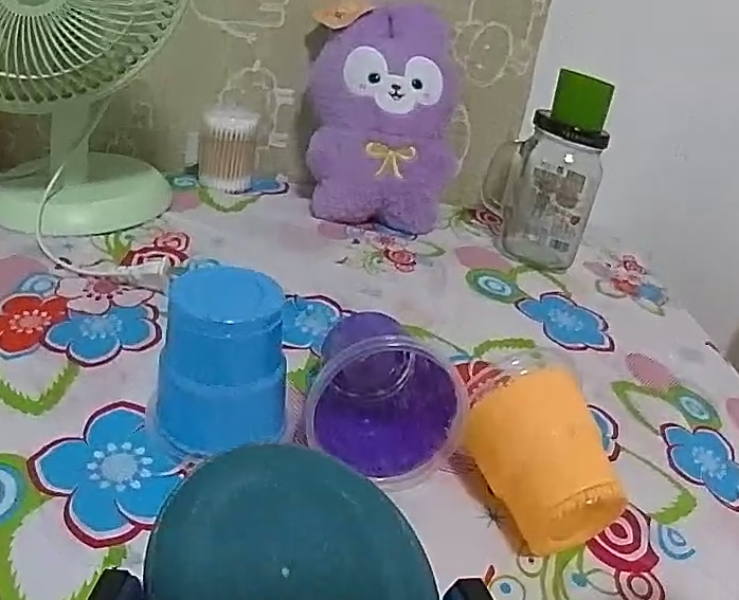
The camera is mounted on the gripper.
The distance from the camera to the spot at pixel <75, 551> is 23.9 centimeters.
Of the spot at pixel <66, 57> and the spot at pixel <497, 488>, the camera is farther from the spot at pixel <66, 57>.
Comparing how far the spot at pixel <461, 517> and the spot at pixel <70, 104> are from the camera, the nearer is the spot at pixel <461, 517>.
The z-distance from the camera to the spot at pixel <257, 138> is 62.4 centimeters.
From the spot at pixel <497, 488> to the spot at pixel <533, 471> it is 2.9 centimeters.
